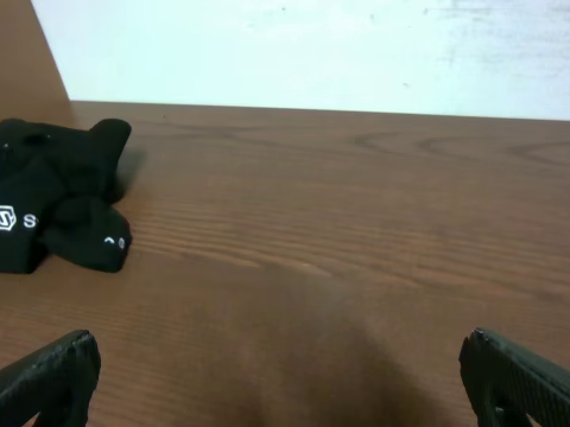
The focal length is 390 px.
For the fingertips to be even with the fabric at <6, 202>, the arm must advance 23 cm.
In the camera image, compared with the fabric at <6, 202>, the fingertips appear lower.
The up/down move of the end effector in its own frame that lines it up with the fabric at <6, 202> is 6 cm down.
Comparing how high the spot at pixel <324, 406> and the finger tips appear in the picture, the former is lower.
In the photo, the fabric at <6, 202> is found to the left of the gripper.
